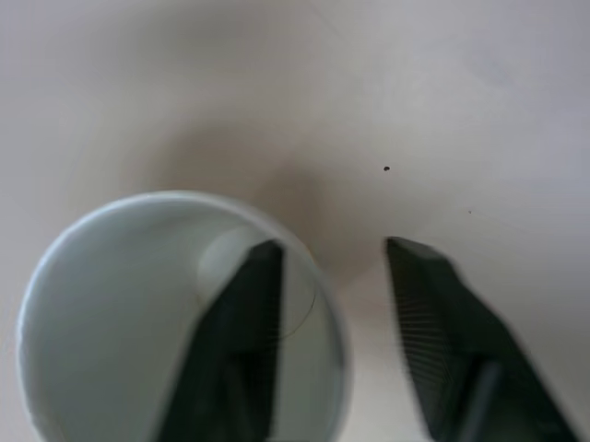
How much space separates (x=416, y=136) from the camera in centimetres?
15.4

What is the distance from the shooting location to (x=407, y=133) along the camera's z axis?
155mm

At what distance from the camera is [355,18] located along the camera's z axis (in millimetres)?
153

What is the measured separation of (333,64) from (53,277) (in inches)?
5.18

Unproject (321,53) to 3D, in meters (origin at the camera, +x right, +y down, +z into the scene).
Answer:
(0.011, -0.074, 0.158)

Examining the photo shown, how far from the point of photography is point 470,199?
151 millimetres

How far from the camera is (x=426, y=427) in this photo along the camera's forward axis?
0.08 meters

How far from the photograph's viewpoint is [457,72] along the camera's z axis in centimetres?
14.8

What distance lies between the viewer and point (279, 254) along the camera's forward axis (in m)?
0.09

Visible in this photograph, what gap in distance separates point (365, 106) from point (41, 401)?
14.9 cm

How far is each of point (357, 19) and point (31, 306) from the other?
0.509 feet

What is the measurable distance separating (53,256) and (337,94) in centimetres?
12.3

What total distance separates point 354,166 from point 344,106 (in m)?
0.03

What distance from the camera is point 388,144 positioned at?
0.16 meters

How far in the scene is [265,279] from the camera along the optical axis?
0.08 meters

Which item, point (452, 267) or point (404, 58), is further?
point (404, 58)

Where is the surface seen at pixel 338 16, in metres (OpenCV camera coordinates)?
(0.019, -0.088, 0.154)

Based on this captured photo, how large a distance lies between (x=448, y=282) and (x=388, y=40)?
4.64 inches

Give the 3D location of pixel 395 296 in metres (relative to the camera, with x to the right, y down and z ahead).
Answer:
(0.028, 0.021, 0.101)

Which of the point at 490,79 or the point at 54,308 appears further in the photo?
the point at 490,79
